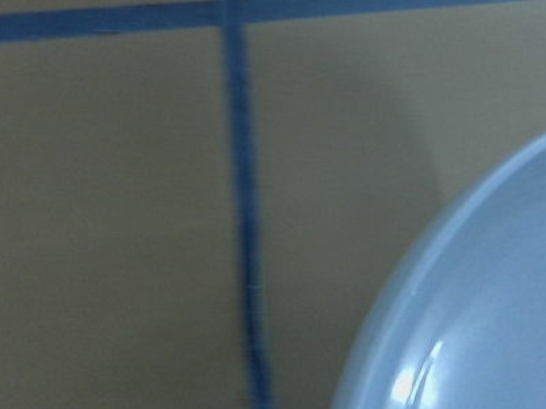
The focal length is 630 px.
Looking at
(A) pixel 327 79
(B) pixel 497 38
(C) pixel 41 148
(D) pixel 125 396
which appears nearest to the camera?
(C) pixel 41 148

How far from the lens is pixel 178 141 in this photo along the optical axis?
240 mm

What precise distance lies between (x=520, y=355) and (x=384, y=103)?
12.3cm

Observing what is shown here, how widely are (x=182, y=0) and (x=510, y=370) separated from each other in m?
0.173

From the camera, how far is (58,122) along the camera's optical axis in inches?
8.66

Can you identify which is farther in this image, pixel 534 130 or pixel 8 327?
pixel 534 130

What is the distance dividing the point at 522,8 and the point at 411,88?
0.258ft

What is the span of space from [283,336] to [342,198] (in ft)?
0.212

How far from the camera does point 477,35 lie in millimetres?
298

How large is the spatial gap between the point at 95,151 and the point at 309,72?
9.3 cm

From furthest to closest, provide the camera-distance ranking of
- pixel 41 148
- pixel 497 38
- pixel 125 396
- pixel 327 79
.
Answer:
pixel 497 38 > pixel 327 79 > pixel 125 396 > pixel 41 148

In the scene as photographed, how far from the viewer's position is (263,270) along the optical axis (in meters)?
0.263

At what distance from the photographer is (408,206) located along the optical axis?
0.290 metres

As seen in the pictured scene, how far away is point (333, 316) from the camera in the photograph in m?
0.279

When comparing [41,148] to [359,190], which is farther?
[359,190]

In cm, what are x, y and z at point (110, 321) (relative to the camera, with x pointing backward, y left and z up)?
(-23.8, 6.1, -4.4)

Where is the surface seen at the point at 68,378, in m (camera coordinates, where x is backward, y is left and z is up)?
(-0.234, 0.075, -0.064)

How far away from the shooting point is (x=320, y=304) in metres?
0.276

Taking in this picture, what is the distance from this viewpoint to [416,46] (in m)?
0.284

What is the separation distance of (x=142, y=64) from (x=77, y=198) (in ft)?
0.178

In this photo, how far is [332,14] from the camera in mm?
261

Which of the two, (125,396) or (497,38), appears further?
(497,38)

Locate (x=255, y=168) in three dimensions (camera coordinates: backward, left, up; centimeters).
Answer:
(-25.6, 0.7, 1.5)
